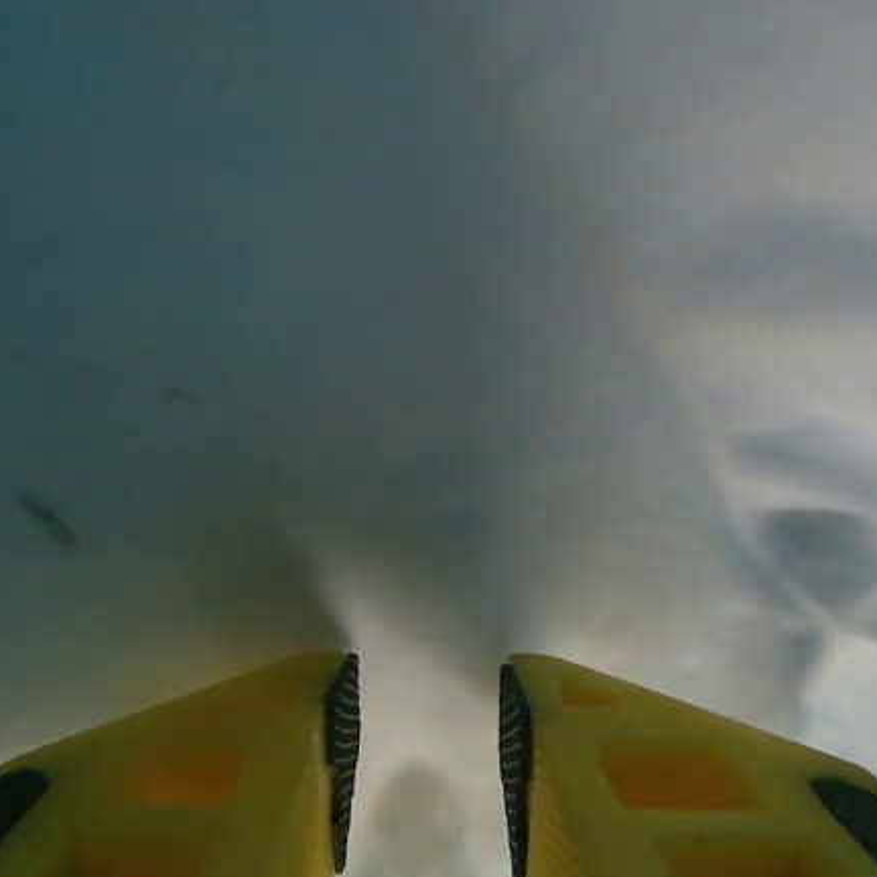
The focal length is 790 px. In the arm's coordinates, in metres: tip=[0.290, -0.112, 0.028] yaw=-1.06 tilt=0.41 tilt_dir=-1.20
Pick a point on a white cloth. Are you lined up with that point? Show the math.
White cloth: pixel (741, 222)
Spot straight below the gripper: (383, 610)
Gap right in the image ≈ 0.046 m
Gap up in the image ≈ 0.048 m
Image right, in the arm's axes = (cos(yaw), sin(yaw)) = (cos(-1.06), sin(-1.06)) = (0.489, -0.872)
Image up, in the arm's axes = (-sin(yaw), cos(yaw)) = (0.872, 0.489)
Move = gap right × image right + gap up × image up = 0.046 × (0.489, -0.872) + 0.048 × (0.872, 0.489) = (0.064, -0.017) m
New position = tip + move = (0.290, -0.112) + (0.064, -0.017) = (0.354, -0.129) m
Distance to move = √(0.064² + (-0.017)²) = 0.066 m
Lined up (within 0.02 m)? 0.066 ≥ 0.02, so no
